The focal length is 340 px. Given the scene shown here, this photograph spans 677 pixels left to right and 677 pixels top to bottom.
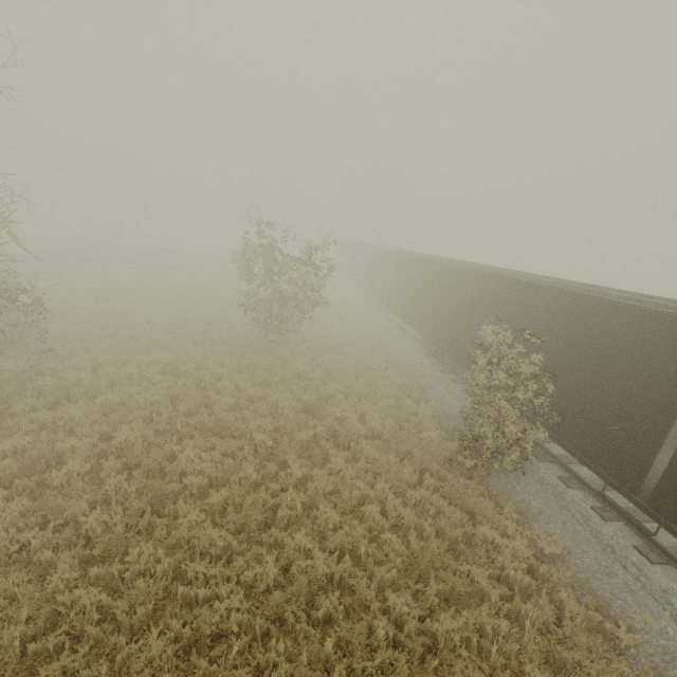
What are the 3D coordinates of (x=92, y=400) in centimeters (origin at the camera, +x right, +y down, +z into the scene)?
(-678, 171, 933)

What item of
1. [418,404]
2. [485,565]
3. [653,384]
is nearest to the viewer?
[485,565]

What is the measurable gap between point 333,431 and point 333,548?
3.82 m

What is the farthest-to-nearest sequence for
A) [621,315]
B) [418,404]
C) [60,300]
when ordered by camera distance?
[60,300], [418,404], [621,315]

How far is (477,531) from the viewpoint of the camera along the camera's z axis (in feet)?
23.5

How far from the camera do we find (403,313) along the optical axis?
774 inches

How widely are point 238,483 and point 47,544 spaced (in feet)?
10.3

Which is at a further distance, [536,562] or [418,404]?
[418,404]

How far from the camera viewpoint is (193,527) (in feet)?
20.4

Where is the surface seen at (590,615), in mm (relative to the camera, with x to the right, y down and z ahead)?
(4268, 4680, 5727)

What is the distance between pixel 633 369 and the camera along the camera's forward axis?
7012mm

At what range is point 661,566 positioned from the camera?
6715 millimetres

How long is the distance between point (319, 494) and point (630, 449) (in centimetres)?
644

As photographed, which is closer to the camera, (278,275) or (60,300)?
(278,275)

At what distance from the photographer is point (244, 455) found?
8492mm

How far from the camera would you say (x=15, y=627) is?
4.36m

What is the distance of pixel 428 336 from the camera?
1619 centimetres

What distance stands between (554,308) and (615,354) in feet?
6.99

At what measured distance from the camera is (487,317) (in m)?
12.0

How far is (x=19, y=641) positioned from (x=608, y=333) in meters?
11.4

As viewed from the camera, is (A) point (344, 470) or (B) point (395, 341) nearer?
(A) point (344, 470)

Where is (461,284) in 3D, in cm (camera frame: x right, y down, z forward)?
(507, -224, 1393)
